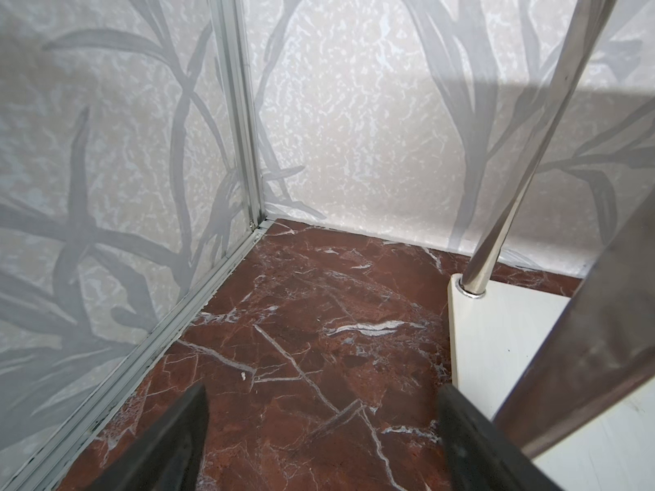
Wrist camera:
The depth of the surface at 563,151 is 38.6 cm.
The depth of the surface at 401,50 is 37.5 cm.
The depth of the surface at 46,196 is 25.0 cm.
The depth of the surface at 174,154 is 37.5 cm.
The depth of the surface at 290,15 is 38.8 cm.
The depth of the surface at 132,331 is 36.1 cm.
